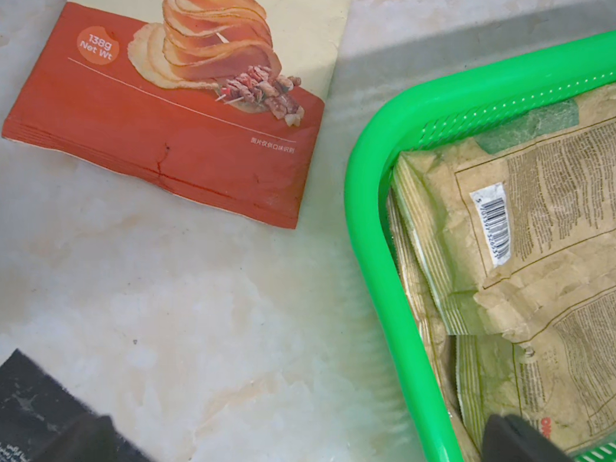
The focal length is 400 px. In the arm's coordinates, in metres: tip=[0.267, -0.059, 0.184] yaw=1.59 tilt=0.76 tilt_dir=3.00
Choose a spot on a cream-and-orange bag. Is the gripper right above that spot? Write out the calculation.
Cream-and-orange bag: at (176, 85)
Where the gripper would land: (245, 358)
Gap right in the picture ≈ -0.053 m
Gap up in the picture ≈ 0.167 m
Picture right, in the arm's axes = (cos(yaw), sin(yaw)) = (cos(1.59), sin(1.59)) = (-0.019, 1.000)
Picture up, in the arm's axes = (-sin(yaw), cos(yaw)) = (-1.000, -0.019)
Move = gap right × picture right + gap up × picture up = -0.053 × (-0.019, 1.000) + 0.167 × (-1.000, -0.019) = (-0.166, -0.056) m
Goal = tip + move = (0.267, -0.059) + (-0.166, -0.056) = (0.101, -0.115) m
Length of the move = √((-0.166)² + (-0.056)²) = 0.175 m
Lined up (within 0.02 m)? 0.175 ≥ 0.02, so no
